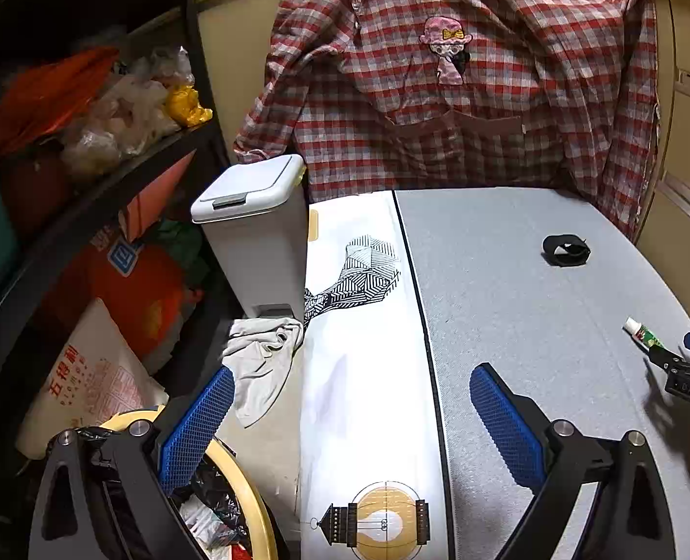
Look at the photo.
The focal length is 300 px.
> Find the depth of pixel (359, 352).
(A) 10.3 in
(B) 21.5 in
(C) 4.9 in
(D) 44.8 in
(A)
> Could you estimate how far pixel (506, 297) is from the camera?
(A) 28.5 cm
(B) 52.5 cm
(A)
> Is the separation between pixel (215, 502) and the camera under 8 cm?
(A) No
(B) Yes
(A)
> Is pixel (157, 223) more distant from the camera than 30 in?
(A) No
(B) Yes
(A)
